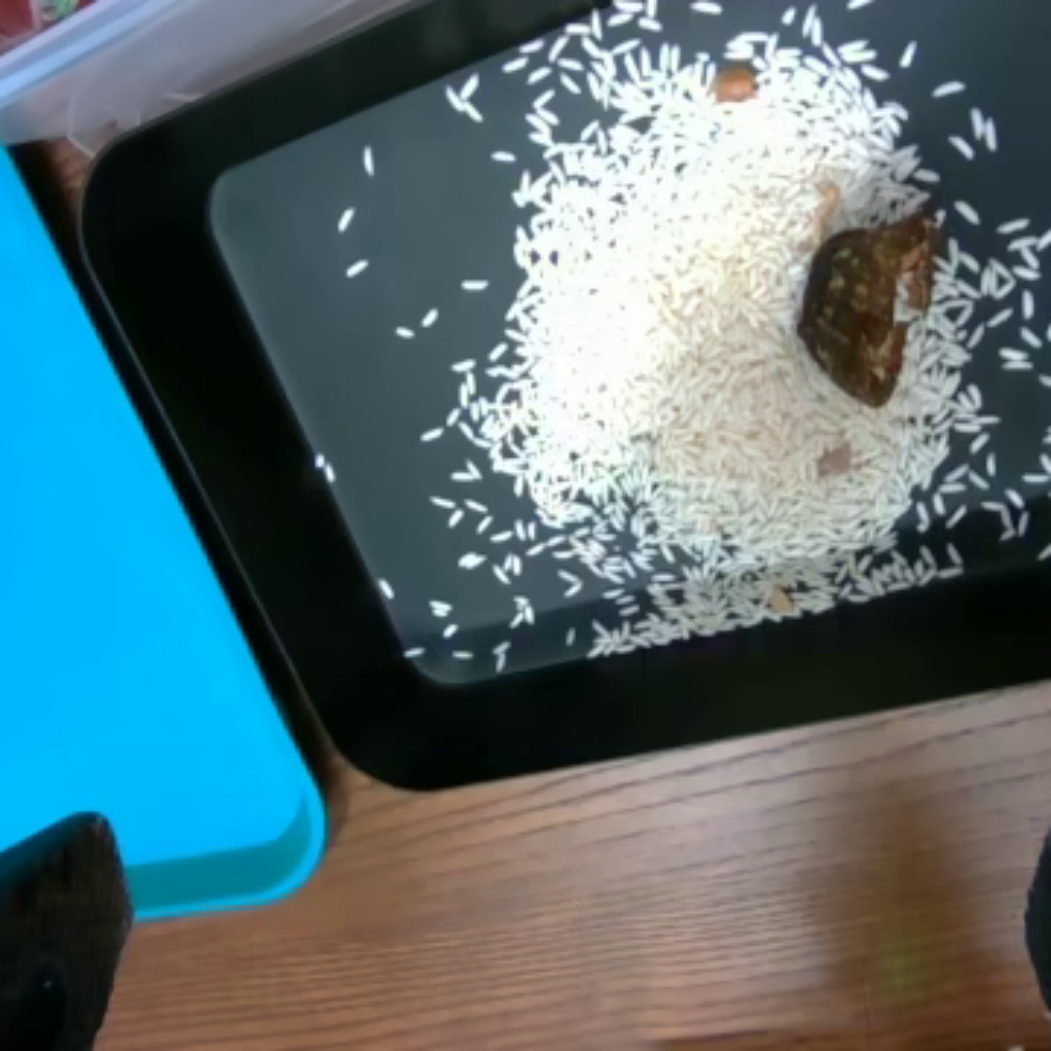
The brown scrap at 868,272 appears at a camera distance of 20.9 cm.
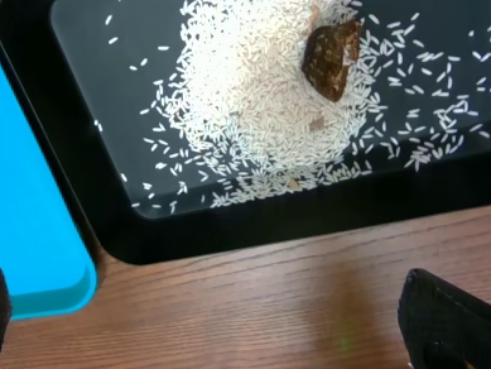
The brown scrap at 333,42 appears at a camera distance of 21.4 cm.
